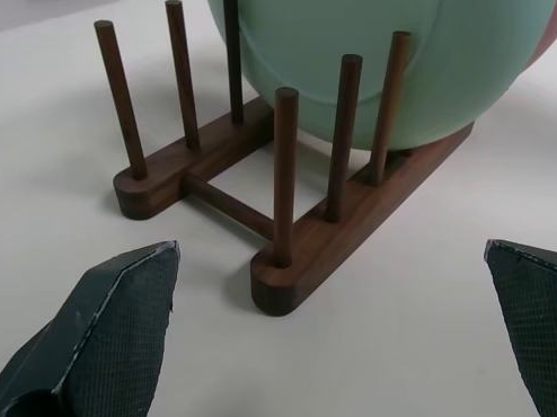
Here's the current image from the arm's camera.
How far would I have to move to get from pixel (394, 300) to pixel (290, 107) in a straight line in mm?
102 millimetres.
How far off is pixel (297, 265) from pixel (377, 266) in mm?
46 millimetres.
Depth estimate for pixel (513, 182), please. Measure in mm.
263 millimetres.
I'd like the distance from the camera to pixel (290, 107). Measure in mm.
141 millimetres.
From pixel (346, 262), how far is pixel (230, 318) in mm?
63 millimetres.
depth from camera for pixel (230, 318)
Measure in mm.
186 millimetres.
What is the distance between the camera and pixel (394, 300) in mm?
195 millimetres.
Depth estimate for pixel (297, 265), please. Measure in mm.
187 millimetres.
